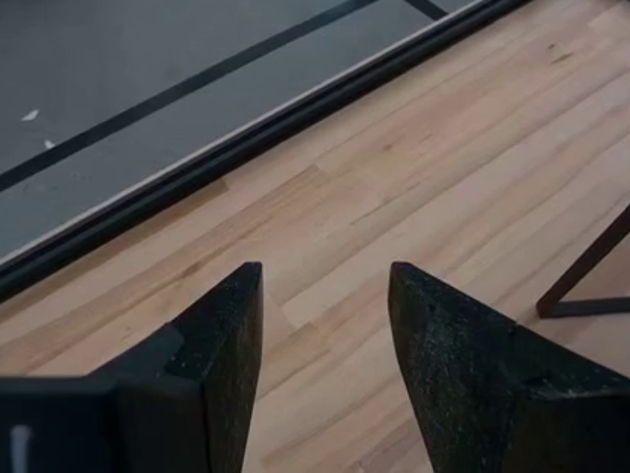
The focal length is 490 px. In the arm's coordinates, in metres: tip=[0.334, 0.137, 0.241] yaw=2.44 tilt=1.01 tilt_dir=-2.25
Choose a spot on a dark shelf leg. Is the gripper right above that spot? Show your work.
Dark shelf leg: at (603, 244)
Going straight down, the gripper lands: below the picture
Offset right in the picture ≈ 0.156 m
Offset up in the picture ≈ 0.095 m
Picture right, in the arm's axes = (cos(yaw), sin(yaw)) = (cos(2.44), sin(2.44)) = (-0.764, 0.645)
Picture up, in the arm's axes = (-sin(yaw), cos(yaw)) = (-0.645, -0.764)
Move = offset right × picture right + offset up × picture up = 0.156 × (-0.764, 0.645) + 0.095 × (-0.645, -0.764) = (-0.180, 0.028) m
Goal = tip + move = (0.334, 0.137) + (-0.180, 0.028) = (0.154, 0.165) m
Length of the move = √((-0.180)² + 0.028²) = 0.182 m
Lined up (within 0.02 m)? 0.182 ≥ 0.02, so no
